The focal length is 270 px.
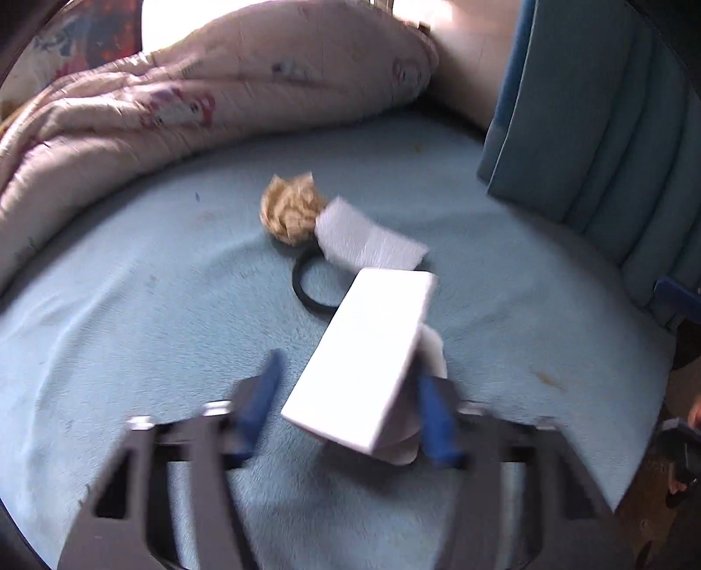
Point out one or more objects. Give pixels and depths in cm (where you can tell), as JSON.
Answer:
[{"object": "pink patterned quilt", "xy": [219, 88], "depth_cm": 23.4}, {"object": "white flat box", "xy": [368, 351], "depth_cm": 9.7}, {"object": "white tissue", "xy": [368, 241], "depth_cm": 17.0}, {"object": "crumpled brown paper ball", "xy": [292, 211], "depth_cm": 17.5}, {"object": "black ring", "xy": [302, 290]}, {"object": "blue bed sheet", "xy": [132, 329], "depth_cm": 13.5}]

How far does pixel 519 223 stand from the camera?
0.232m

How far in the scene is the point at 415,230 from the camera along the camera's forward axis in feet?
0.677

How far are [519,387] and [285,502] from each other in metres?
0.137

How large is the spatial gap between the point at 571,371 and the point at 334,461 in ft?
0.536

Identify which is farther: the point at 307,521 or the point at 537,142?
the point at 537,142

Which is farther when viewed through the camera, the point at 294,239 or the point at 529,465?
the point at 294,239

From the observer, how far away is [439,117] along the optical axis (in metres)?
0.452

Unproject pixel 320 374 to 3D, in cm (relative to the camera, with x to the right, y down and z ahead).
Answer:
(-1.0, 3.0, 9.5)

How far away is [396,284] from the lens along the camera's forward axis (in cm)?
11.6

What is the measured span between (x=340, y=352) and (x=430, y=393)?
37 mm

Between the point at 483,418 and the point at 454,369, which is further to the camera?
the point at 454,369

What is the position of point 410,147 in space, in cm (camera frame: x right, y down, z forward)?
(8.7, -20.0, 32.7)

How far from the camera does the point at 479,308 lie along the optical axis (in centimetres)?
16.2

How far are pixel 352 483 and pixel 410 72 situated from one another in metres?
0.491

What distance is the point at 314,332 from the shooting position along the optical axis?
0.478 ft

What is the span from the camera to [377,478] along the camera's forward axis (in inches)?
3.91

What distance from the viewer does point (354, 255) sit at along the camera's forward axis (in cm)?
16.0
